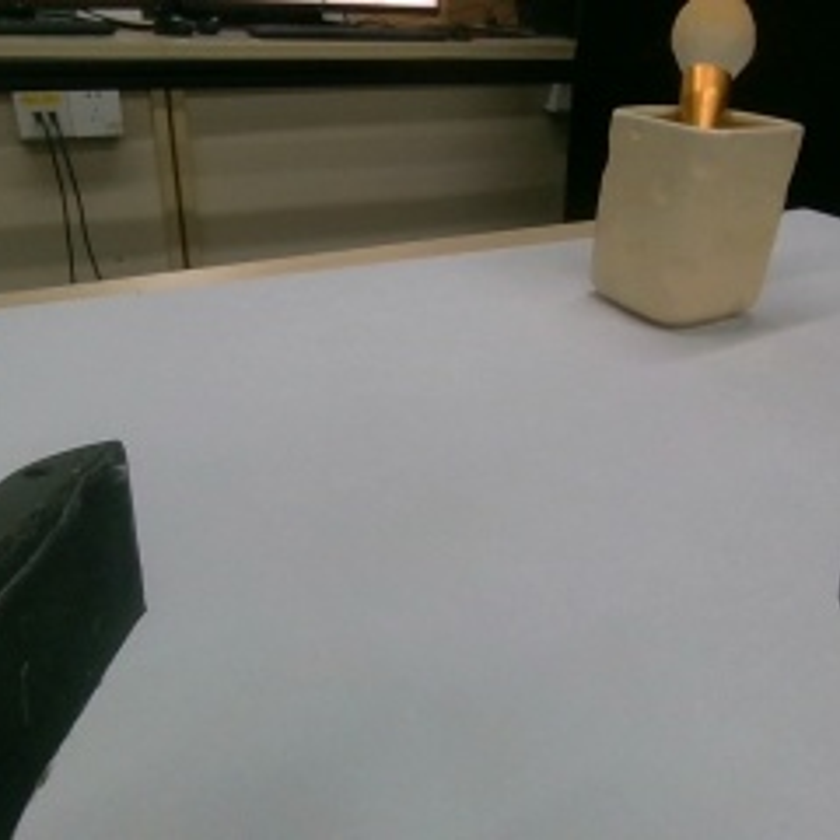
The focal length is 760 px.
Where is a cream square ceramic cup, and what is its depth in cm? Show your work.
Location: (694, 187)
Edge pixels: (676, 322), (705, 132)
Size in the image = sqrt((705 - 676)**2 + (322 - 132)**2) = 192 px
Physical size ~ 10.1 cm
Distance from the camera = focal length * physical size / size in the image = 760 * 10.1 / 192 = 40.0 cm
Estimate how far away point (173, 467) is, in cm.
29.3
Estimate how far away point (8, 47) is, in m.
1.12
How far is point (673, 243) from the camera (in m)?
0.41
